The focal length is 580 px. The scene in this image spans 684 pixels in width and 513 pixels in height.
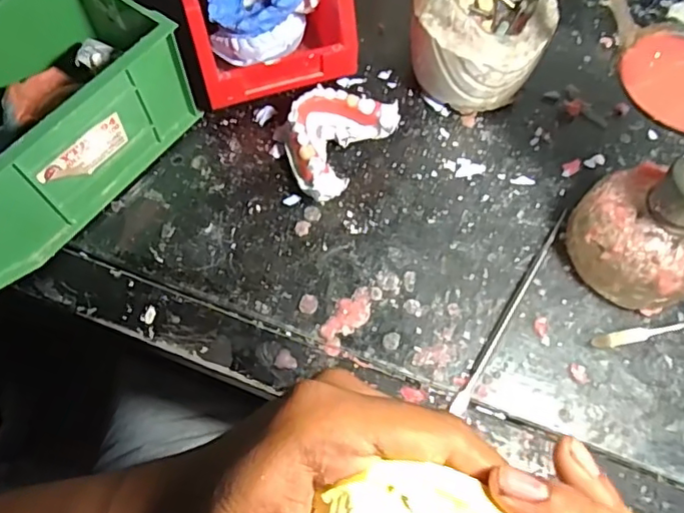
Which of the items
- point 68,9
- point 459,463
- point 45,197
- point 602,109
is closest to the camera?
point 459,463

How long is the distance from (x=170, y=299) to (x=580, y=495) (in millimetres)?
242

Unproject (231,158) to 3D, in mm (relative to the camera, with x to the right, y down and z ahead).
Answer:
(-74, -66, 378)

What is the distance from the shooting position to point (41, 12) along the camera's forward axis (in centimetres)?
33.7

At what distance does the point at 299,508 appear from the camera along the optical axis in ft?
0.629

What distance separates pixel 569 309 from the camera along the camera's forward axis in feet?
1.137

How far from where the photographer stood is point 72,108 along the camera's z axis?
0.291 meters

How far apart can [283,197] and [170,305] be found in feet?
0.315

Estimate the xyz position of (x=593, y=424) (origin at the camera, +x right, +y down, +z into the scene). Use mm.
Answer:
(135, 90, 325)

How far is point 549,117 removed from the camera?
0.398 metres

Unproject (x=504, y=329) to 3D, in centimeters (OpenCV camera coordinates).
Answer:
(9.3, 4.1, 34.1)

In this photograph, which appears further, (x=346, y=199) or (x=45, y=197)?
(x=346, y=199)

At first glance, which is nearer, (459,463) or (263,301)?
(459,463)

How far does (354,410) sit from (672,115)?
0.692 feet

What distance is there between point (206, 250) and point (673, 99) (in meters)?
0.266

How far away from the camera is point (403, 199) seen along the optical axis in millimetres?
371

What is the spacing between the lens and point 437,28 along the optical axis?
340mm

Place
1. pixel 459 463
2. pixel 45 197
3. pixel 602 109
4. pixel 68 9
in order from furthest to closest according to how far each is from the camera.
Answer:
1. pixel 602 109
2. pixel 68 9
3. pixel 45 197
4. pixel 459 463

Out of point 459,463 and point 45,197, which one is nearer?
point 459,463

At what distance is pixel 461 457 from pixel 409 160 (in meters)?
0.227

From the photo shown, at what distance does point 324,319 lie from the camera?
0.341 meters

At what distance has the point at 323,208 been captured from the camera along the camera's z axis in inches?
14.40

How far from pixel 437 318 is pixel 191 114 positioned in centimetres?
21.0
